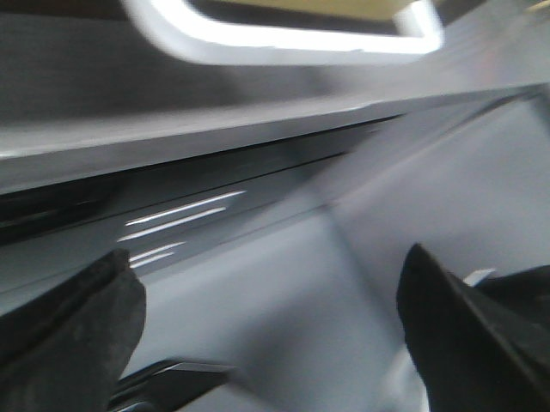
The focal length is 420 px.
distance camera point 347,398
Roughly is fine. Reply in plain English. The depth at point 347,398 is 1048 mm.
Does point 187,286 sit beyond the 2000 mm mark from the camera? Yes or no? no
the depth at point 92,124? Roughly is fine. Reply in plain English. The camera is separated from point 92,124 by 230 mm.
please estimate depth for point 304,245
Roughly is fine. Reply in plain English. Point 304,245 appears at a camera distance of 1164 mm.
